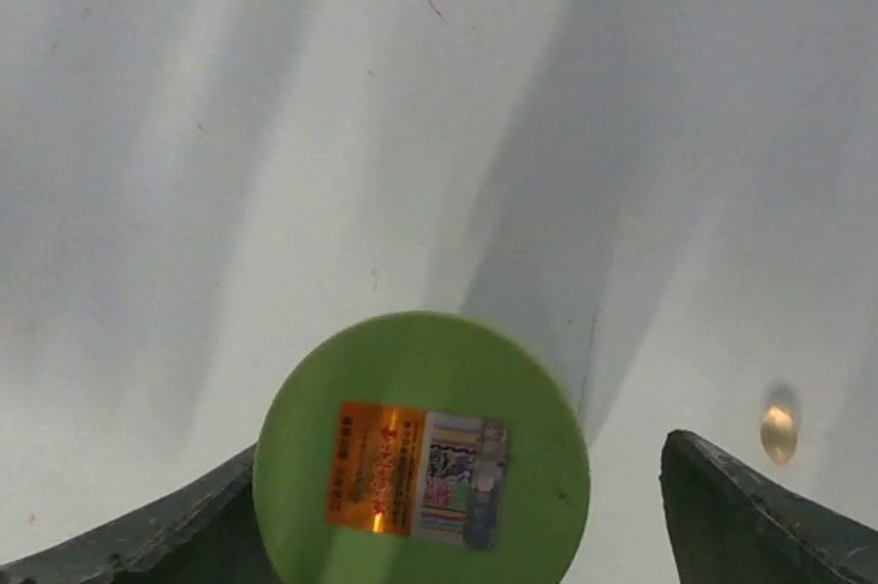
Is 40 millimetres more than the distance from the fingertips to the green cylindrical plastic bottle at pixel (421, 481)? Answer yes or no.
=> No.
